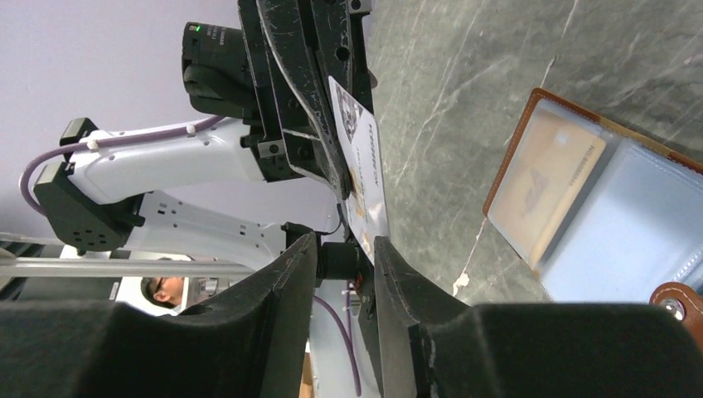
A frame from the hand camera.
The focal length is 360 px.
What's the front-to-back distance from the point at (307, 147) to the point at (197, 196), relative to the camera (centimeters)? Answer: 56.9 centimetres.
how far away is the point at (208, 221) from the camera in this shot
[centimeters] Answer: 46.5 centimetres.
quick q: the point at (182, 211) farther from cam than the point at (175, 105)? Yes or no? Answer: No.
The point at (623, 242) and the point at (50, 25): which one is nearer to the camera? Answer: The point at (623, 242).
